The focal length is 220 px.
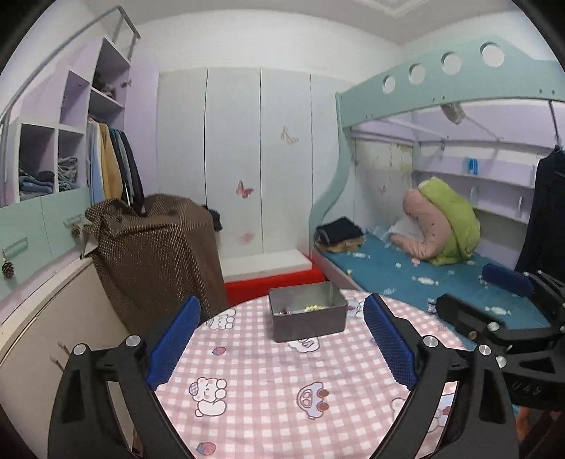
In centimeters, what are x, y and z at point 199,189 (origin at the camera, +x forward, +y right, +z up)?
(145.8, -60.2, 33.7)

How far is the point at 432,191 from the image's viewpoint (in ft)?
4.355

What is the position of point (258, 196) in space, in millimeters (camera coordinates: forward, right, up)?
(1595, -188, 294)

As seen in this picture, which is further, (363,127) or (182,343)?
(363,127)

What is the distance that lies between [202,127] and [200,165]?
0.900ft

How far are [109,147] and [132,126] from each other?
422 millimetres

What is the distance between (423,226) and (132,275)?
1.749m

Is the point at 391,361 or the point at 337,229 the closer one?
the point at 391,361

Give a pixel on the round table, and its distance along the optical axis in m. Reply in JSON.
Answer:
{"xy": [283, 395], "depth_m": 0.267}

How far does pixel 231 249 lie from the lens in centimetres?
164.4

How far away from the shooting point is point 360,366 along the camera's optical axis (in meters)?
0.310

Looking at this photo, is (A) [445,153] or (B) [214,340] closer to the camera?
(B) [214,340]

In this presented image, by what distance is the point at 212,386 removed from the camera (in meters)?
0.278

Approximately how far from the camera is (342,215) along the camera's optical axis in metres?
1.811

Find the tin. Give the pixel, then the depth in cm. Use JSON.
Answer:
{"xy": [306, 320], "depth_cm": 37.7}

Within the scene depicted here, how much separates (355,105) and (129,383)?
1706mm

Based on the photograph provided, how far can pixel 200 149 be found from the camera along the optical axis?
138.2cm

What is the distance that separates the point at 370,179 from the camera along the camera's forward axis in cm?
179.5

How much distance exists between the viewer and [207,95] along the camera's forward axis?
1274 mm
